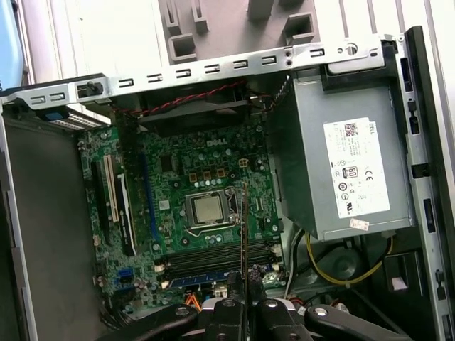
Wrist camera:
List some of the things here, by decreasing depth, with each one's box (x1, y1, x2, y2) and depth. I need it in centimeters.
green motherboard: [78, 115, 280, 313]; 36.7 cm
grey plastic holder: [192, 0, 208, 34]; 36.4 cm
grey plastic holder: [164, 0, 181, 36]; 36.4 cm
grey plastic holder: [283, 13, 315, 45]; 36.2 cm
blue plastic object: [118, 268, 134, 277]; 35.9 cm
grey plastic holder: [168, 33, 197, 63]; 35.5 cm
blue plastic object: [169, 264, 273, 288]; 35.1 cm
yellow cable: [306, 233, 393, 286]; 33.1 cm
grey metal power supply: [270, 78, 414, 240]; 22.7 cm
red cable: [114, 80, 246, 116]; 22.1 cm

